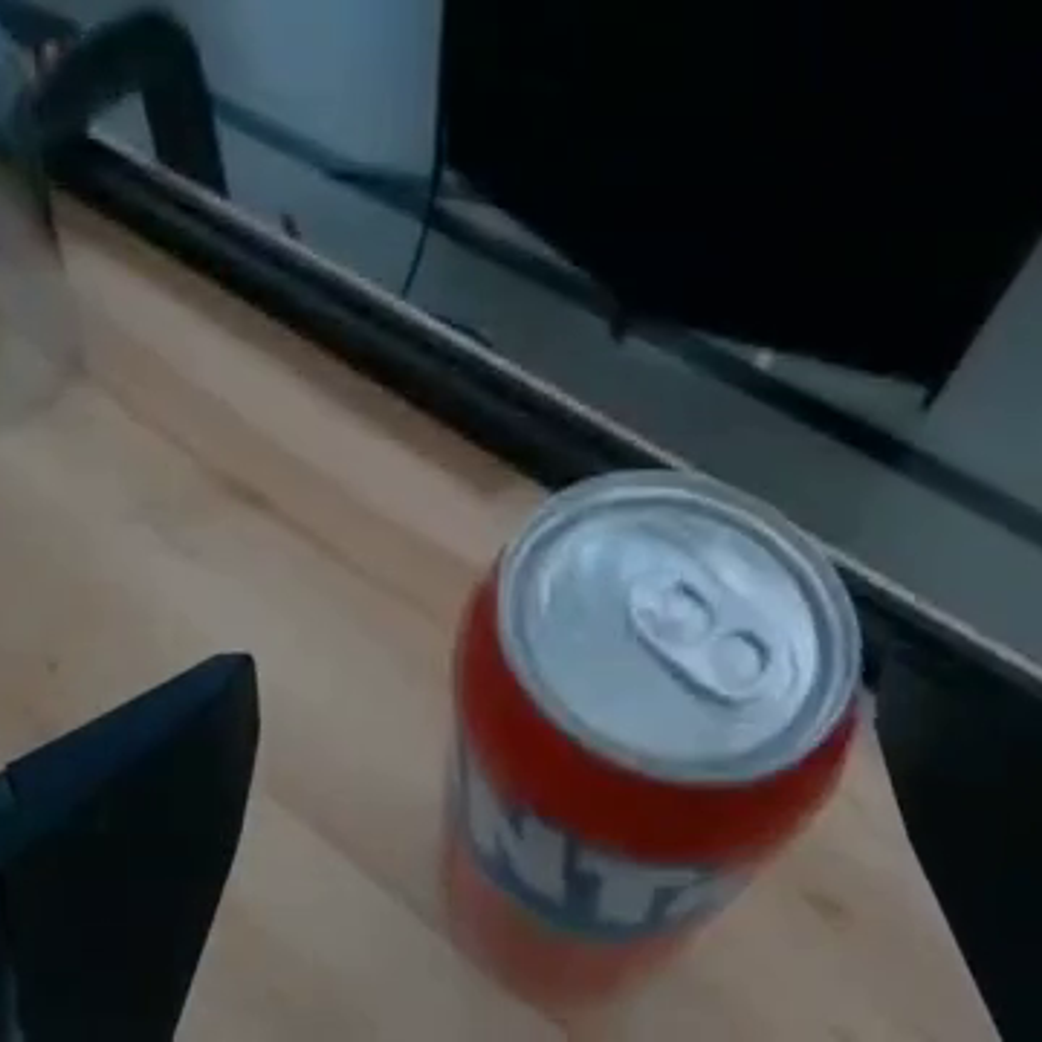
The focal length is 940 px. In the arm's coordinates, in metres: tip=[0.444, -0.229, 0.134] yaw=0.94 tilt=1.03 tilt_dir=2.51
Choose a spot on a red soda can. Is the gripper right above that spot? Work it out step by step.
Red soda can: pixel (661, 646)
Where the gripper would land: (524, 816)
Error right in the picture ≈ 0.020 m
Error up in the picture ≈ 0.018 m
Picture right, in the arm's axes = (cos(yaw), sin(yaw)) = (cos(0.94), sin(0.94)) = (0.590, 0.808)
Picture up, in the arm's axes = (-sin(yaw), cos(yaw)) = (-0.808, 0.590)
Move = error right · picture right + error up · picture up = 0.020 · (0.590, 0.808) + 0.018 · (-0.808, 0.590) = (-0.003, 0.027) m
Goal = tip + move = (0.444, -0.229) + (-0.003, 0.027) = (0.441, -0.202) m
Distance to move = √((-0.003)² + 0.027²) = 0.027 m
Lined up (within 0.02 m)? 0.027 ≥ 0.02, so no
